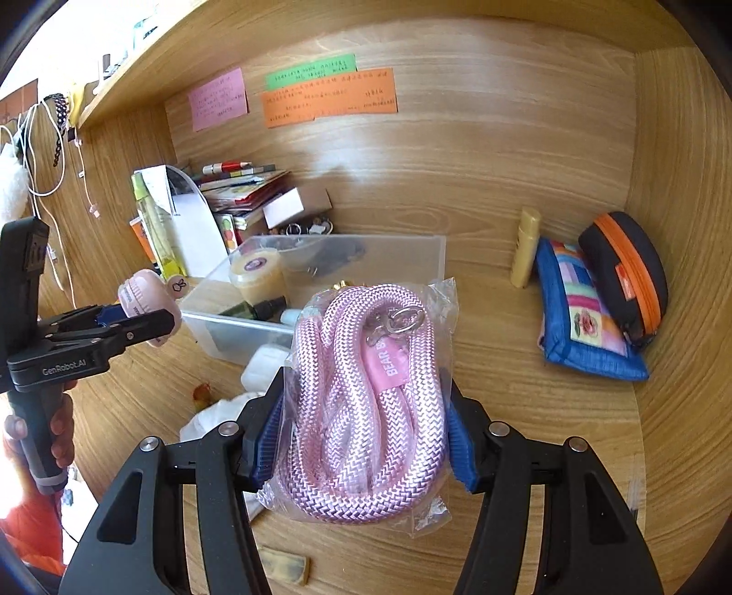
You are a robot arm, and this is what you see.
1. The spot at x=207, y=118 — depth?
370 millimetres
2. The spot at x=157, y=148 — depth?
391 millimetres
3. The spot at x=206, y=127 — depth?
384 millimetres
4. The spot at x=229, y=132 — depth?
380 millimetres
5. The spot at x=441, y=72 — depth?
238 millimetres
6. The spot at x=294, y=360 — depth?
112 millimetres
